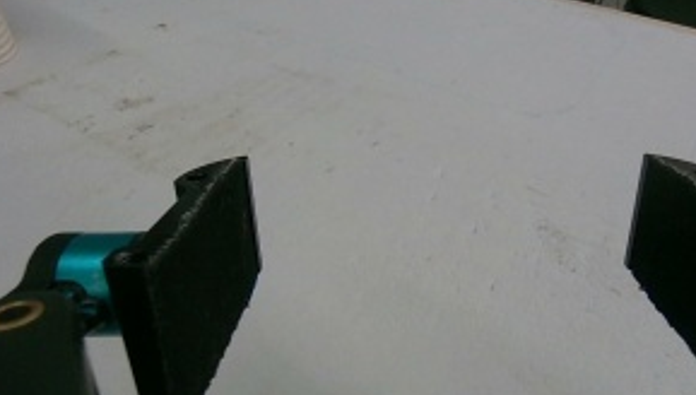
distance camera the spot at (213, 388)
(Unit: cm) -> 17.6 cm.
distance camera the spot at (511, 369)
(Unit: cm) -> 17.5 cm.
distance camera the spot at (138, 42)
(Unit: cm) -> 39.0 cm.
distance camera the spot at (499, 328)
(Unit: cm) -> 18.8 cm.
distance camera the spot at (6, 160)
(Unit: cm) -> 28.1 cm.
